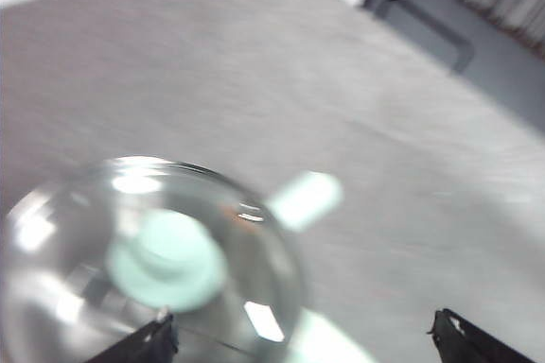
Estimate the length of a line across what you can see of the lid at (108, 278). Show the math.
Real size ≈ 14.8 cm
Edges: (4, 239), (286, 345)
Size in pixels = sqrt((286 - 4)^2 + (345 - 239)^2) = 301 px
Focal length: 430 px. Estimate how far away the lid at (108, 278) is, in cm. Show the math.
Distance from the camera = focal length * real size / size in pixels = 430 * 14.8 / 301 = 21.1 cm
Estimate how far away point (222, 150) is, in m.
0.478
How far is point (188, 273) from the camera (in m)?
0.202
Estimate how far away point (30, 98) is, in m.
0.431
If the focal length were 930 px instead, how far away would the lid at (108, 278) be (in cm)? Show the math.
Distance from the camera = focal length * real size / size in pixels = 930 * 14.8 / 301 = 45.7 cm
